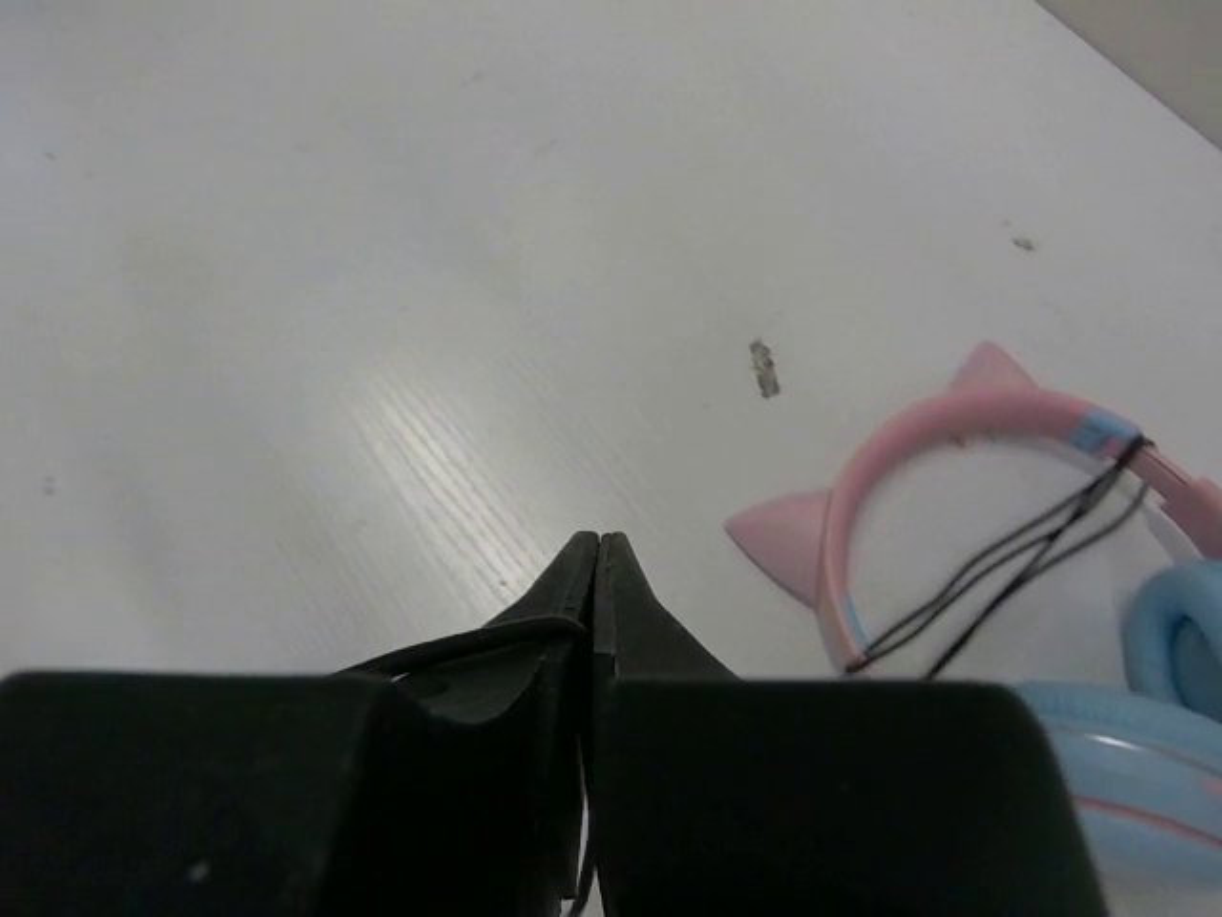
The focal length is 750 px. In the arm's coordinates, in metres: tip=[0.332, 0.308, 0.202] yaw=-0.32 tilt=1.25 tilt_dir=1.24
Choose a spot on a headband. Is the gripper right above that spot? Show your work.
Headband: at (799, 533)
Where the gripper would land: (600, 656)
Offset right in the picture ≈ 0.085 m
Offset up in the picture ≈ 0.050 m
Picture right, in the arm's axes = (cos(yaw), sin(yaw)) = (cos(-0.32), sin(-0.32)) = (0.949, -0.315)
Picture up, in the arm's axes = (-sin(yaw), cos(yaw)) = (0.315, 0.949)
Move = offset right · picture right + offset up · picture up = 0.085 · (0.949, -0.315) + 0.050 · (0.315, 0.949) = (0.096, 0.021) m
Target = tip + move = (0.332, 0.308) + (0.096, 0.021) = (0.428, 0.329) m
Distance to move = √(0.096² + 0.021²) = 0.098 m
Lined up (within 0.02 m)? 0.098 ≥ 0.02, so no
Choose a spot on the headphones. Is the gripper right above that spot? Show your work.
Headphones: at (1138, 755)
Where the gripper would land: (600, 656)
Offset right in the picture ≈ 0.180 m
Offset up in the picture ≈ -0.039 m
Picture right, in the arm's axes = (cos(yaw), sin(yaw)) = (cos(-0.32), sin(-0.32)) = (0.949, -0.315)
Picture up, in the arm's axes = (-sin(yaw), cos(yaw)) = (0.315, 0.949)
Move = offset right · picture right + offset up · picture up = 0.180 · (0.949, -0.315) + (-0.039) · (0.315, 0.949) = (0.159, -0.094) m
Target = tip + move = (0.332, 0.308) + (0.159, -0.094) = (0.491, 0.214) m
Distance to move = √(0.159² + (-0.094)²) = 0.185 m
Lined up (within 0.02 m)? 0.185 ≥ 0.02, so no
